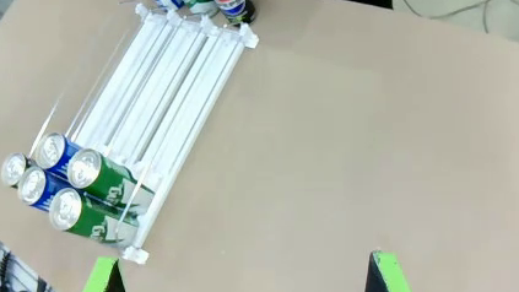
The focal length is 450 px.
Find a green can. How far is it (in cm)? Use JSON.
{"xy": [92, 173], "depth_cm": 50.7}
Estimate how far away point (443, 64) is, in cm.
57.2
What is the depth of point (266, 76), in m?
0.65
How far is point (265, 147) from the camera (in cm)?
60.8
